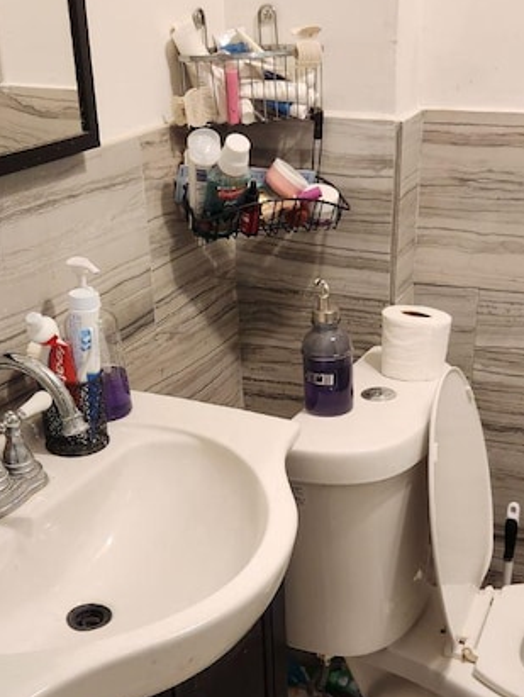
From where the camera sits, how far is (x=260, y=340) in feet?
6.19

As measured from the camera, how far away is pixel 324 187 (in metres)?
1.66

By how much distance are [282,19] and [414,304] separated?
57 centimetres

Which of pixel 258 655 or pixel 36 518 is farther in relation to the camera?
pixel 258 655

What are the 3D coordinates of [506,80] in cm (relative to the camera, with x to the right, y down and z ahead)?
(42, -46, 169)

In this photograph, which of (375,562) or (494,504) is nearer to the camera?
(375,562)

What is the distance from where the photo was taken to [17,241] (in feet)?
4.24

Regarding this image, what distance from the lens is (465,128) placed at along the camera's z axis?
1.74 m

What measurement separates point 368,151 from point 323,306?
1.07ft

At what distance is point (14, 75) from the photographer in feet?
4.18

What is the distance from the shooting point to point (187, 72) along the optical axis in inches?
63.0

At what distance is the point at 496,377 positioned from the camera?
1856 mm

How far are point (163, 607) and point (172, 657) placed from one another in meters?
0.21

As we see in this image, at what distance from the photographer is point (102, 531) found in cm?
121

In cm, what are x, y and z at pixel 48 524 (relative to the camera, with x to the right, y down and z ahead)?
(-26, 21, 113)

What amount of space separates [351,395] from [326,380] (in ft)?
0.22

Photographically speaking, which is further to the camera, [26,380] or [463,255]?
[463,255]

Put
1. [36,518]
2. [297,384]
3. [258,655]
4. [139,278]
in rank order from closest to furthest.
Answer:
[36,518] → [258,655] → [139,278] → [297,384]

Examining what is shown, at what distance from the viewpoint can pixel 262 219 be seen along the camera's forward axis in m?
1.61

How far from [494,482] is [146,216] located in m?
0.89

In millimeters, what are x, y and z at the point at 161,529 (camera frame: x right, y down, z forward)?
(-132, 240, 1234)

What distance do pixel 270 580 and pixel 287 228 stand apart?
2.66ft

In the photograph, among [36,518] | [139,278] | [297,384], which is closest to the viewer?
[36,518]
